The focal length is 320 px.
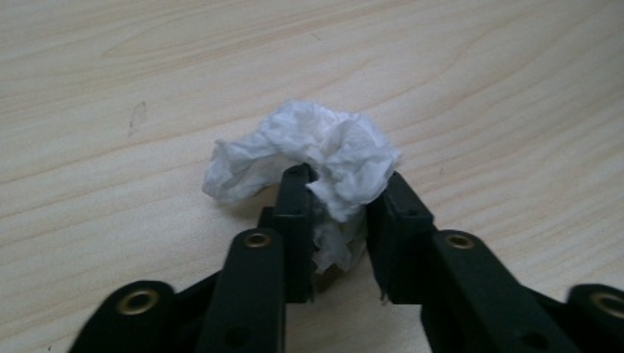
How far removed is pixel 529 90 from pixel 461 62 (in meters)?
0.030

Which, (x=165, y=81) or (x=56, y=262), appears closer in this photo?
(x=56, y=262)

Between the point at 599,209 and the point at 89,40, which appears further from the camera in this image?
the point at 89,40

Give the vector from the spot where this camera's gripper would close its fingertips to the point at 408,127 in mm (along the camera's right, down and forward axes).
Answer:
(29, -27, 14)

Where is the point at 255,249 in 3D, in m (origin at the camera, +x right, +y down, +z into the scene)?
(-0.012, 0.015, 0.066)

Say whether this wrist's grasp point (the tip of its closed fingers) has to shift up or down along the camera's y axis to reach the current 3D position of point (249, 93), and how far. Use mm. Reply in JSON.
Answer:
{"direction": "up", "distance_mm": 42}

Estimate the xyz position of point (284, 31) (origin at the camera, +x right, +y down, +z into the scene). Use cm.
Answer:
(-1.3, -6.7, 14.8)

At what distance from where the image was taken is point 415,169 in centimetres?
12.1

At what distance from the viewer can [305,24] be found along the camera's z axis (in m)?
0.149

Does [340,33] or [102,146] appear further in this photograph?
[340,33]

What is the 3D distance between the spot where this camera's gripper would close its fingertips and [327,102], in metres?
0.043

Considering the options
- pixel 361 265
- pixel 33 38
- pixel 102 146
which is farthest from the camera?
pixel 33 38

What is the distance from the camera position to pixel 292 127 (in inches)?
3.67

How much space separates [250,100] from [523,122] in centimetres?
11.2

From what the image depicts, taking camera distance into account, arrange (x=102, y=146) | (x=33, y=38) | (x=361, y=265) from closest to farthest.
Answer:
(x=361, y=265) → (x=102, y=146) → (x=33, y=38)

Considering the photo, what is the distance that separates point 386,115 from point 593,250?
0.086 m

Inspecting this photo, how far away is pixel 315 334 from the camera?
0.323ft

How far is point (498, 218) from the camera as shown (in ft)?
0.372

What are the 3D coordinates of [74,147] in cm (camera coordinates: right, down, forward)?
(-9.2, -1.1, 12.3)

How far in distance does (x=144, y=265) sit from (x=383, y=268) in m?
0.078

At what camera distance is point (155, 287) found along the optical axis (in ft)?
0.201

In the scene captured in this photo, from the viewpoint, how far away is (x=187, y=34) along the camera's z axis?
14.6 cm

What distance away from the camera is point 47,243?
0.356 ft

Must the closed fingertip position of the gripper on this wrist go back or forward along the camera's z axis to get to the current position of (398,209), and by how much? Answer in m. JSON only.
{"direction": "back", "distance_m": 0.040}

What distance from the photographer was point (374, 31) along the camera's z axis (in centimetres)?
14.8

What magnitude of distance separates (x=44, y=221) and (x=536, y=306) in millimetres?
144
